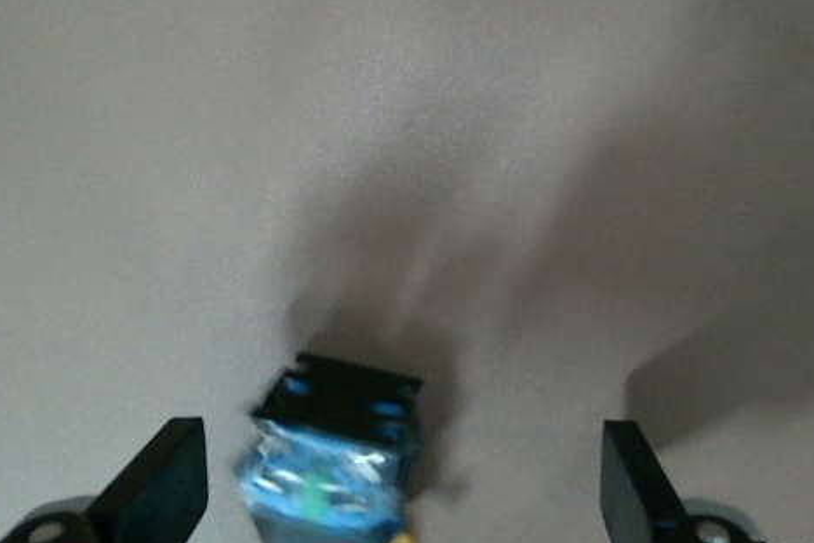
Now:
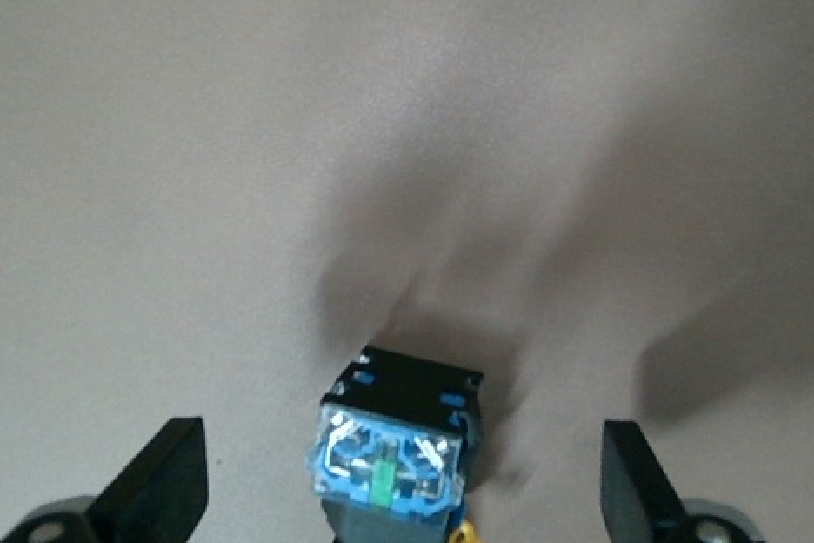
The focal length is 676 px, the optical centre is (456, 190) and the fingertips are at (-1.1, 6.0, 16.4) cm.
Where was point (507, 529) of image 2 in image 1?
out of view
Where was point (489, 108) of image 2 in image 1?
[465, 116]
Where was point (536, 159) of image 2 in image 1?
[514, 169]
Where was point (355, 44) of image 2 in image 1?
[328, 48]
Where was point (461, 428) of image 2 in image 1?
[397, 439]
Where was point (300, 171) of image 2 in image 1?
[272, 175]
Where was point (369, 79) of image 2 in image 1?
[343, 84]
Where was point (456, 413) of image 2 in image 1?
[392, 423]
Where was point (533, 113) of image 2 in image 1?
[511, 122]
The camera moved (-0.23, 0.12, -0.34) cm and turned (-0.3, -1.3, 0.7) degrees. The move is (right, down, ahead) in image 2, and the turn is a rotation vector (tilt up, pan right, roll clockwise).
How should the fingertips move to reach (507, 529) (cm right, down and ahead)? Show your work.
Match in image 1: out of view, so can't triangulate
Depth ~ 17.8 cm
Right of the camera = (x - centre x) * depth / focal length = (507 - 456) * 17.8 / 676 = 1.3 cm
Down from the camera = (y - centre y) * depth / focal length = (529 - 190) * 17.8 / 676 = 8.9 cm
From the fingertips = (right, down, depth) - fingertips = (1.3, 8.9, 17.8) - (-1.1, 6.0, 16.4) = (2.4, 2.9, 1.4) cm
Is that point where the fingertips would close? no
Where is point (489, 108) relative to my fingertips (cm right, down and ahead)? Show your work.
Match in image 1: (465, 116)
Lens distortion: small
With the camera's turn undone = (465, 116) rotated by (0.3, 1.3, -0.7) degrees = (479, 112)
Shift in x = 479 - 489 = -10 px
Pixels from centre = 479 - 456 = 23 px
Depth = (focal length * move right - pixels from centre * move ahead) / shift = (676 * (-0.23) - 23 * (-0.34)) / (-10) = (-155.48 - (-7.82)) / (-10) = -147.66 / (-10) = 14.8 cm
Right of the camera = (x - centre x) * depth / focal length = (489 - 456) * 14.8 / 676 = 0.7 cm
Down from the camera = (y - centre y) * depth / focal length = (108 - 190) * 14.8 / 676 = -1.8 cm
From the fingertips = (right, down, depth) - fingertips = (0.7, -1.8, 14.8) - (-1.1, 6.0, 16.4) = (1.8, -7.8, -1.6) cm
Is that point where the fingertips would close? no
